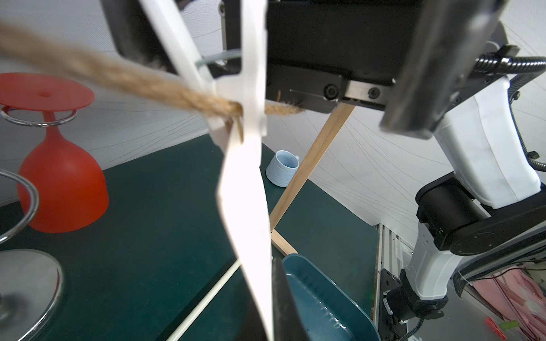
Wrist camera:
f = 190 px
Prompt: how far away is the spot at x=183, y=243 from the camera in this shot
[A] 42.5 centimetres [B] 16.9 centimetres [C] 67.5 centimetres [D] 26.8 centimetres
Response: [A] 42.5 centimetres

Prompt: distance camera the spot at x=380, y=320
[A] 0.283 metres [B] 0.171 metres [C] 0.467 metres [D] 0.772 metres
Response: [C] 0.467 metres

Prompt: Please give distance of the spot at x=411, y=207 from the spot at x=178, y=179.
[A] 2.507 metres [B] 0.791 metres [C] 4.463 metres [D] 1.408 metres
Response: [B] 0.791 metres

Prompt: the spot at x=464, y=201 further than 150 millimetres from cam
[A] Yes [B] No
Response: [A] Yes

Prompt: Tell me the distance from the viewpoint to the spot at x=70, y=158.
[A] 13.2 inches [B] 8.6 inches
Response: [B] 8.6 inches

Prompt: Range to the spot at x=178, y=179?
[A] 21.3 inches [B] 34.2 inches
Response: [A] 21.3 inches

